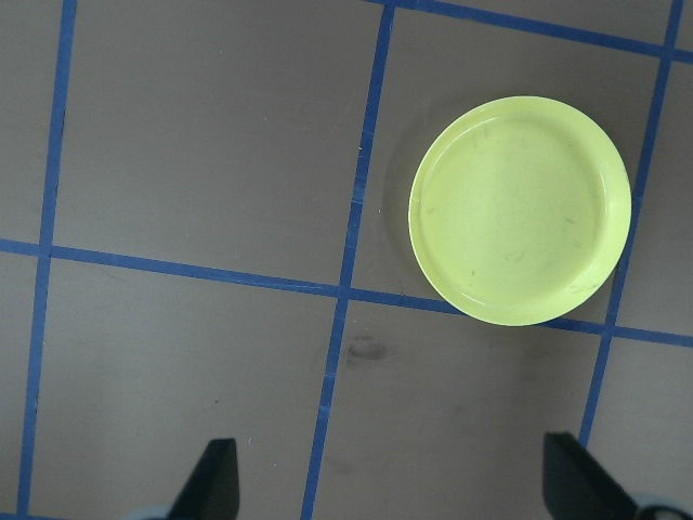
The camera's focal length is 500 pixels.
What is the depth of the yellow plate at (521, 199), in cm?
40.8
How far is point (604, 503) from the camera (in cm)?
11.0
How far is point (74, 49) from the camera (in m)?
0.383
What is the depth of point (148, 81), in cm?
39.0
